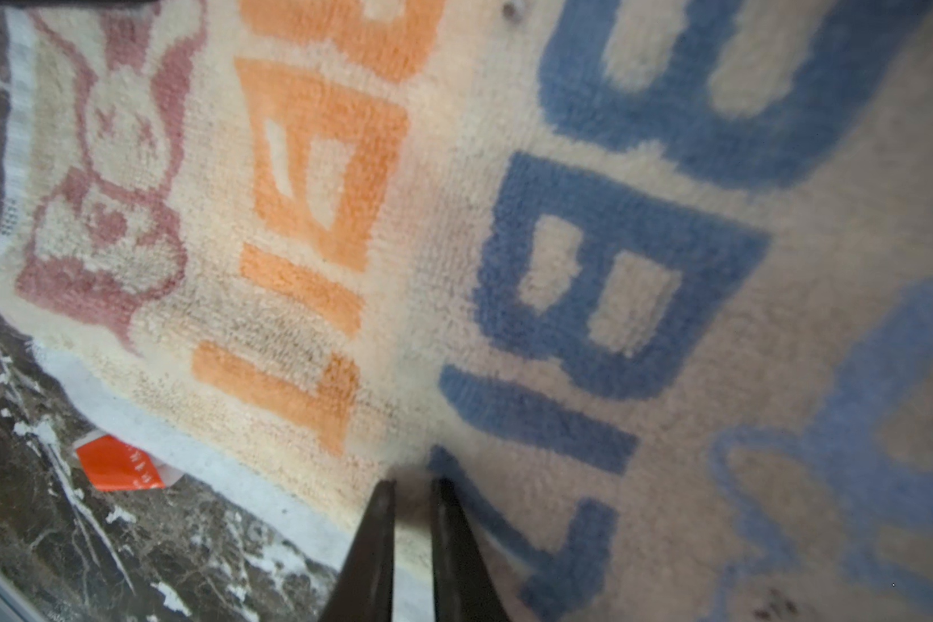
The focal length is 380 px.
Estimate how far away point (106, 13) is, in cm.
9.3
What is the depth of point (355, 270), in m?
0.084
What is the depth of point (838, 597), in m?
0.066
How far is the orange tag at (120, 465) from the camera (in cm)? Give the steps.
Real size ~ 1.5 cm
Opposite edges: (119, 440), (122, 489)
Size in pixels = sqrt((122 - 119)**2 + (489 - 440)**2) = 49 px
Distance from the camera = focal length * real size / size in pixels = 380 * 1.5 / 49 = 11.6 cm
